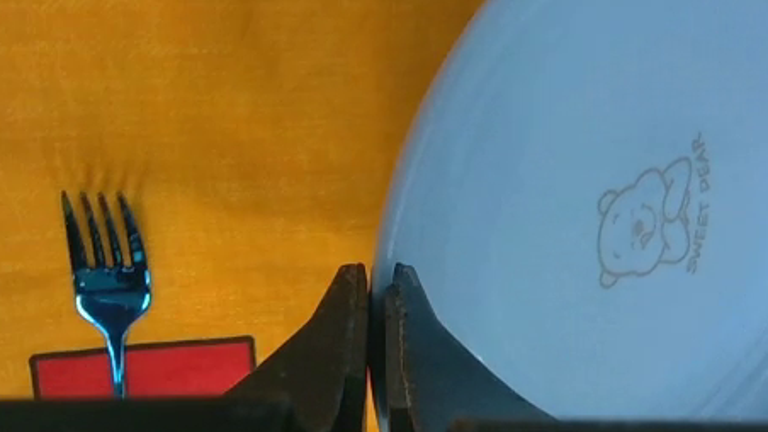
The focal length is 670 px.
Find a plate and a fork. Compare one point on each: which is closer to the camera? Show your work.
Plate: pixel (649, 193), depth ≈ 18.6 cm
Fork: pixel (111, 291), depth ≈ 21.7 cm
Comparison: 18.6 < 21.7
Closer: plate
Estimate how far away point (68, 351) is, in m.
0.22
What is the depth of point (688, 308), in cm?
21.0
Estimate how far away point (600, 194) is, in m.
0.18
